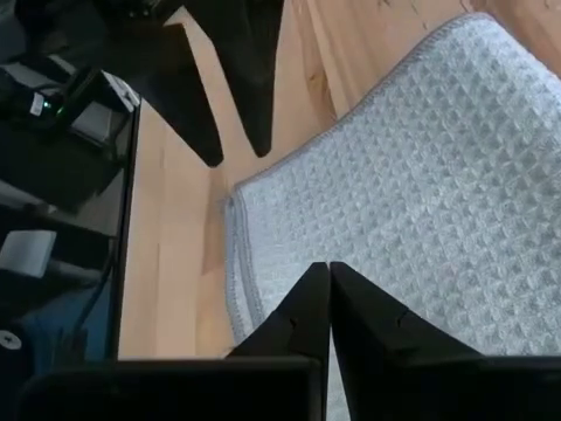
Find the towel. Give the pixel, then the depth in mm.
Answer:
(465, 200), 156 mm

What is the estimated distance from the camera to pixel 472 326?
0.139 meters

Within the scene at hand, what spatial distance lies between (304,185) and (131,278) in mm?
190

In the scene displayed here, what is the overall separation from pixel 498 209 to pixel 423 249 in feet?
0.108

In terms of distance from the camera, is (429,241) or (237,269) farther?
(237,269)

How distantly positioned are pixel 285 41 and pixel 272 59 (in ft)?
0.427

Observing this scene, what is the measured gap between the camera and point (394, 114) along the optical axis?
188 mm

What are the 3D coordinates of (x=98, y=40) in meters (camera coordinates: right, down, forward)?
(-0.081, -0.075, 0.170)

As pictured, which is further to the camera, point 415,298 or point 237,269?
point 237,269

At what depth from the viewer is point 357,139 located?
20.1 cm

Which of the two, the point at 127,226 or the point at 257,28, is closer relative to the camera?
the point at 257,28

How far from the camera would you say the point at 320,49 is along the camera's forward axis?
260 millimetres

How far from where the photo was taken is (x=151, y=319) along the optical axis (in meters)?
0.284

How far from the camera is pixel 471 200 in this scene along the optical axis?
0.155 m

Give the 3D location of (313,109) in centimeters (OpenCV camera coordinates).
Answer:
(2.2, -6.5, 24.5)

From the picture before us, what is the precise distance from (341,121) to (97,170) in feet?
7.927

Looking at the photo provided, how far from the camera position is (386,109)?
192mm

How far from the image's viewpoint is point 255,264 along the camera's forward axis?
0.684 ft
